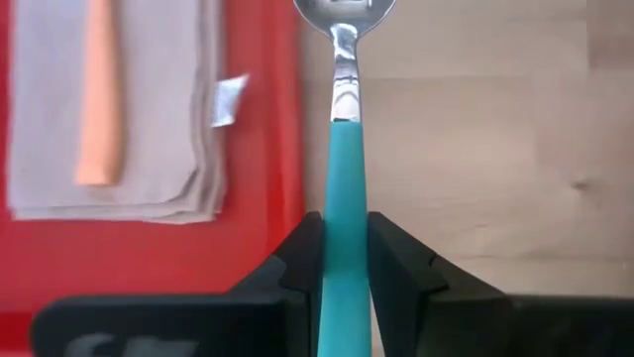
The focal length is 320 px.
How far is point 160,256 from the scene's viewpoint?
0.18 m

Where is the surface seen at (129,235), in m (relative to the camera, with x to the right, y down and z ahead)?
(-0.108, 0.033, 0.186)

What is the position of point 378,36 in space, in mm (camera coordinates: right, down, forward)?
(35, -78, 174)

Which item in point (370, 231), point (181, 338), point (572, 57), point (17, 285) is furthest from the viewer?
point (17, 285)

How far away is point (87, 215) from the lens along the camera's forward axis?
17.5 centimetres

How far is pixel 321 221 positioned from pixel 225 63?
12.4 cm

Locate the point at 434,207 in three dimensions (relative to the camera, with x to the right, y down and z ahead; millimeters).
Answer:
(62, 15, 167)

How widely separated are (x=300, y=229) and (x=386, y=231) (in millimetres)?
24

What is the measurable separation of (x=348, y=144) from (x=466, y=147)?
0.09 m

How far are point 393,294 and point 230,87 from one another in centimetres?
13.6

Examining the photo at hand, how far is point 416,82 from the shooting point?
172 millimetres

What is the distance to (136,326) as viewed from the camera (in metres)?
0.03

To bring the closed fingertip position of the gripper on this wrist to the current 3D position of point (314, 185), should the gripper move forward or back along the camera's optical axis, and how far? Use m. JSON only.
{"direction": "forward", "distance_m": 0.060}

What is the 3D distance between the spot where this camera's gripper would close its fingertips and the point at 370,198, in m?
0.06

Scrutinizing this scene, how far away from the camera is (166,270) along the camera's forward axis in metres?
0.18

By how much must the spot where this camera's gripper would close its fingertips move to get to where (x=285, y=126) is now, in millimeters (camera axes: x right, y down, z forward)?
(-25, -45, 54)

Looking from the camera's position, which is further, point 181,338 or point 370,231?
point 370,231

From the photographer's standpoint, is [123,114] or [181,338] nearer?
[181,338]

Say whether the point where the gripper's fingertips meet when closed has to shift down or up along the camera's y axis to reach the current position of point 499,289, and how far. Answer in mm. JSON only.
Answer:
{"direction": "down", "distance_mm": 37}

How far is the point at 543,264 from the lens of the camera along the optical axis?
0.16 m

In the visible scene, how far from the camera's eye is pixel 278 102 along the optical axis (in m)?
0.17

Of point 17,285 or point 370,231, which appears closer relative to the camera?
point 370,231

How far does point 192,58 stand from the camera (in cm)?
17.8

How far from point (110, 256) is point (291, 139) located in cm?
12.9

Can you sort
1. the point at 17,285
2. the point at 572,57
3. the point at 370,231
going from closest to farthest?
the point at 370,231 → the point at 572,57 → the point at 17,285

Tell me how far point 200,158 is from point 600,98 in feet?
0.68

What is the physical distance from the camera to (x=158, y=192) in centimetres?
16.6
